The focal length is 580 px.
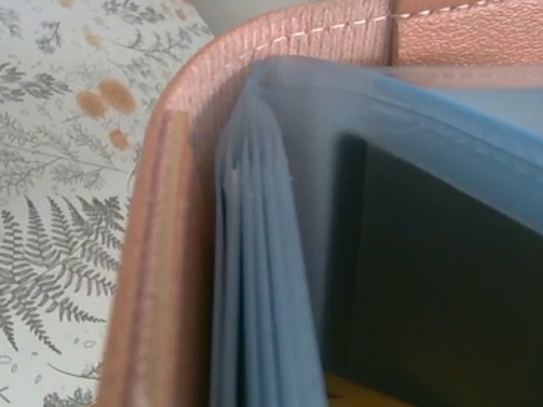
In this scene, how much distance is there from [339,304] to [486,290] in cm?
2.4

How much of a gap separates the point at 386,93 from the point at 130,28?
583 millimetres

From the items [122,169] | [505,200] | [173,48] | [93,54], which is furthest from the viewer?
[173,48]

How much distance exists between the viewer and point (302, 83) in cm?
8.1

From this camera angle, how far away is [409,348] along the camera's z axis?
0.290 ft

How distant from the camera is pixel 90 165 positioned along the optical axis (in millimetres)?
455

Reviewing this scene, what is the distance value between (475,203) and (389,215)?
0.52 inches

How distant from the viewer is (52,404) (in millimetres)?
328

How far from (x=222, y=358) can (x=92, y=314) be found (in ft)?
1.136

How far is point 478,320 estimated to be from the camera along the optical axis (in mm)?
80

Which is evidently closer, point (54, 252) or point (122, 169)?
point (54, 252)

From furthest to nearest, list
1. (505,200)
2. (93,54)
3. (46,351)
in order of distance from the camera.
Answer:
(93,54) > (46,351) > (505,200)

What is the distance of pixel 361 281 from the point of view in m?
0.093

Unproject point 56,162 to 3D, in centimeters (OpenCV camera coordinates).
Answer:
(-16.2, -3.1, 42.8)

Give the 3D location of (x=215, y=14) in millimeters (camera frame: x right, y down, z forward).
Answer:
(-85, -286, 863)

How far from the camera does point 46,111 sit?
44.7 cm

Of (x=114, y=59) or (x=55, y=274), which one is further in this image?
(x=114, y=59)

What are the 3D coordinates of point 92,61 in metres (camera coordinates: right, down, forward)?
(-0.167, -0.133, 0.529)

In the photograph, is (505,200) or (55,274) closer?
(505,200)

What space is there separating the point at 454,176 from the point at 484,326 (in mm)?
20

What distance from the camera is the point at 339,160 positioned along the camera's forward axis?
0.086 metres

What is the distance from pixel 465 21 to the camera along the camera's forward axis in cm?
9.9
